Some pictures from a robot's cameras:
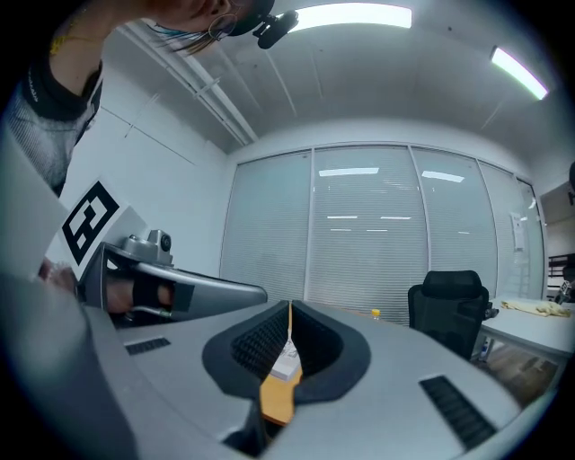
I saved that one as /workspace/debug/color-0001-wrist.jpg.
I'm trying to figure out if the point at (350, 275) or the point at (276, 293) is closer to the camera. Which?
Closer: the point at (350, 275)

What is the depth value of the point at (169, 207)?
The point at (169, 207) sits about 114 cm away.

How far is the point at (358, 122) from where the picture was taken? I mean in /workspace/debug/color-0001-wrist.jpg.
Approximately 135 cm.

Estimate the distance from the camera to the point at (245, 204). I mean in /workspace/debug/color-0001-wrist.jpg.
Looks like 163 cm.

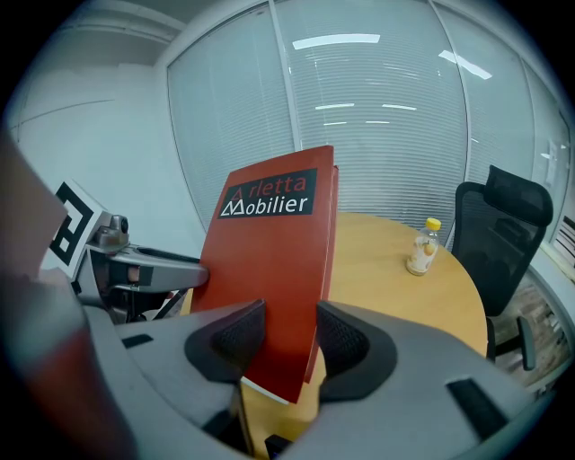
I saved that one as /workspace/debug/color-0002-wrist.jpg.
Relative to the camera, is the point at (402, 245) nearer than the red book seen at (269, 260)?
No

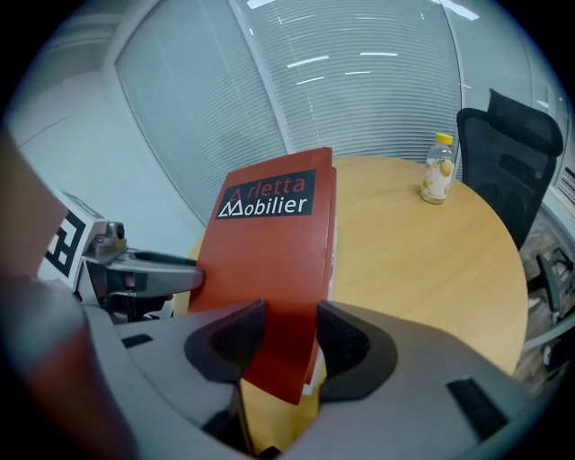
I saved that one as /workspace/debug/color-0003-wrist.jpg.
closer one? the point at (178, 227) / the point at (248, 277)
The point at (248, 277) is nearer.

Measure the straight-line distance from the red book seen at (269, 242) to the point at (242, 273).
Roughly 4 cm.

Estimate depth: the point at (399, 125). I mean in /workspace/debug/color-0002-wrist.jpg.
It's roughly 51 cm from the lens.

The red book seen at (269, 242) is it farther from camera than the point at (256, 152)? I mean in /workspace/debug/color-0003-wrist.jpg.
No

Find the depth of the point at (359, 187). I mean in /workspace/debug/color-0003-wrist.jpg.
It's about 40 cm away.

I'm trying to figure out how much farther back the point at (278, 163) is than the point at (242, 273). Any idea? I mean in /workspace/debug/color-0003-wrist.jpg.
Around 2 cm deeper.

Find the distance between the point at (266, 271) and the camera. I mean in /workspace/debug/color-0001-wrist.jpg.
136 cm from the camera.

